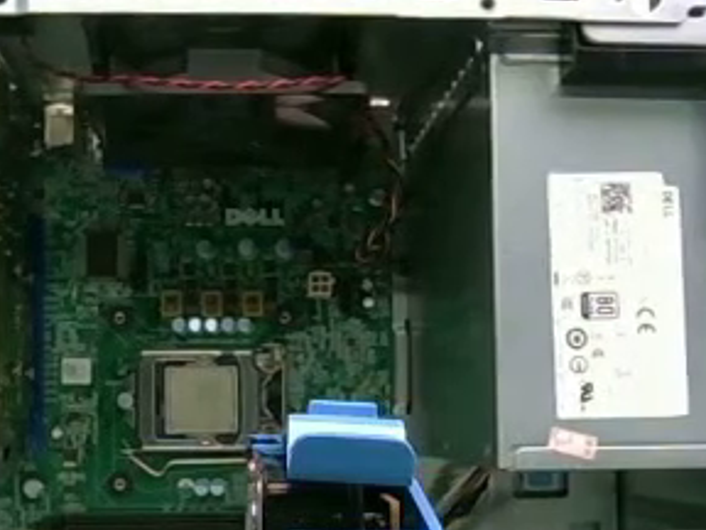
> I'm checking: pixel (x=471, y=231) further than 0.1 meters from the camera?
Yep
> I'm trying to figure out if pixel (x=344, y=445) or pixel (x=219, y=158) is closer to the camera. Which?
Pixel (x=344, y=445)
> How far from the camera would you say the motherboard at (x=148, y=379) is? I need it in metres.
0.424 meters
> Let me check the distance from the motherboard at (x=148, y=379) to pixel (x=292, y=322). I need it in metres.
0.070 meters
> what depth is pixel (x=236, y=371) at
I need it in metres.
0.430 meters
